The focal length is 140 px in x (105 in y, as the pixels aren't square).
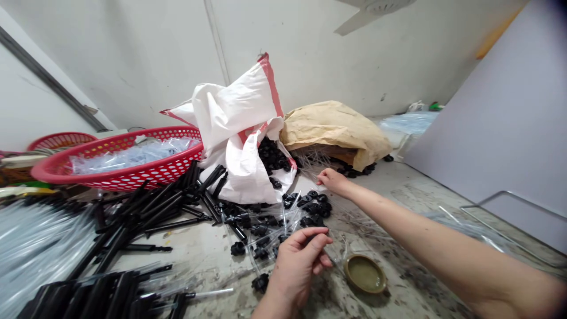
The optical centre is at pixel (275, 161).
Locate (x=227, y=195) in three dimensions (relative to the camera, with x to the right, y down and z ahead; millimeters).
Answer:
(-120, 113, 356)

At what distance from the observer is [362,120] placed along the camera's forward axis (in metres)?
0.58

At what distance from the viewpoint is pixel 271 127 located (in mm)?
527

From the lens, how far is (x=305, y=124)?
486 mm

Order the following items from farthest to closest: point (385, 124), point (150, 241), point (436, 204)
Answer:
1. point (385, 124)
2. point (436, 204)
3. point (150, 241)

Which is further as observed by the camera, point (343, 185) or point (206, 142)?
point (206, 142)

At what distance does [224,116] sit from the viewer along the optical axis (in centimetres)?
38.6

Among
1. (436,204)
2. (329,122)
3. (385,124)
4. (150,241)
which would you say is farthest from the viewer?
(385,124)

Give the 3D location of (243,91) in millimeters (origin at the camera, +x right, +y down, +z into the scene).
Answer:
(-83, -240, 367)

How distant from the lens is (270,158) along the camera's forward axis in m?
0.49

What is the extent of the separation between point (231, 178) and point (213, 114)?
0.24m

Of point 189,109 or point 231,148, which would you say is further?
point 189,109

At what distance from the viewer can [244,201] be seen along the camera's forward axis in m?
0.36

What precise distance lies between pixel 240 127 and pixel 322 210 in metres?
0.36

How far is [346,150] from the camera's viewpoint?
577mm

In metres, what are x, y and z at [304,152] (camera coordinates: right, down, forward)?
(0.113, -0.046, 0.548)

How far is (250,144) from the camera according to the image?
12.02 inches

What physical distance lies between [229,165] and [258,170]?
0.09 meters

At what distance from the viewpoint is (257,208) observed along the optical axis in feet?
1.07

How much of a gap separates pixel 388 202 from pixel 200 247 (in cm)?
38.6

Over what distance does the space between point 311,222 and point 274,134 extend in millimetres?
374

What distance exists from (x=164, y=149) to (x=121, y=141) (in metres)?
0.21

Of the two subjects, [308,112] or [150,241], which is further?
[308,112]
